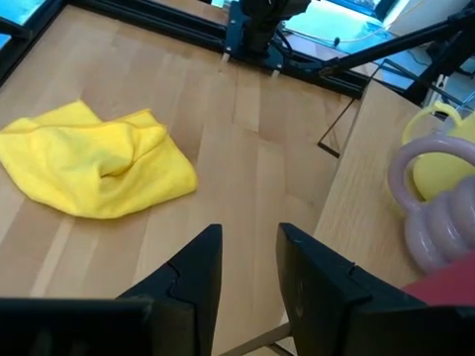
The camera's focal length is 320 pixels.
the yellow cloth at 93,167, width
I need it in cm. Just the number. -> 20.0
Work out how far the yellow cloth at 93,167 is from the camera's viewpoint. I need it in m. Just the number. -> 0.347
